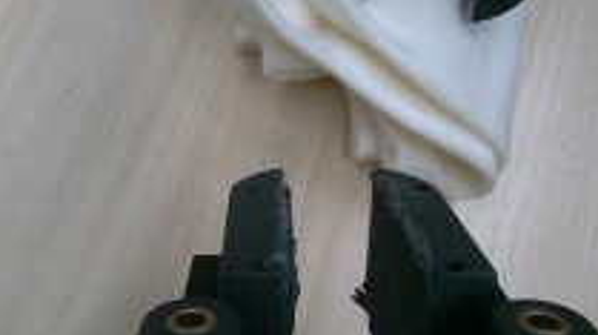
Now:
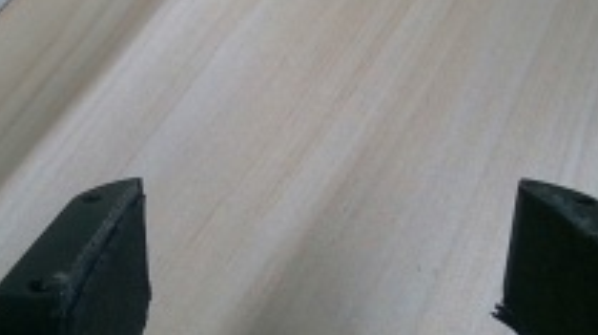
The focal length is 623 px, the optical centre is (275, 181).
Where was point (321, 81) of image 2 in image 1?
[68, 229]
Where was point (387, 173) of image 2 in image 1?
hidden
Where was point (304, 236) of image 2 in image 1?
out of view
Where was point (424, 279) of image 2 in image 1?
out of view
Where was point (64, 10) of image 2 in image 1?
out of view
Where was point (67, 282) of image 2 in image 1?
on the gripper
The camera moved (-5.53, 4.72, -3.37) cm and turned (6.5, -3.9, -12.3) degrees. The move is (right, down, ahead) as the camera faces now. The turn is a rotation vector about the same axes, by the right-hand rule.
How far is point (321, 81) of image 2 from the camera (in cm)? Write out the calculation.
Same point in image 1: (68, 229)
Lens distortion: small
Without the rotation = (68, 229) rotated by (-6.5, 3.9, 12.3) degrees = (99, 258)
Disparity in x = 99 - 321 = -222 px
Pixels from centre = 99 - 275 = -176 px
Depth = (focal length * move right - pixels from centre * move ahead) / disparity = (623 * (-5.53) - (-176) * (-3.37)) / (-222) = (-3445.19 - 593.12) / (-222) = -4038.31 / (-222) = 18.2 cm
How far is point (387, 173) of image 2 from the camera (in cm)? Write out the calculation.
Same point in image 1: hidden, so can't triangulate
Estimated depth ~ 17.2 cm
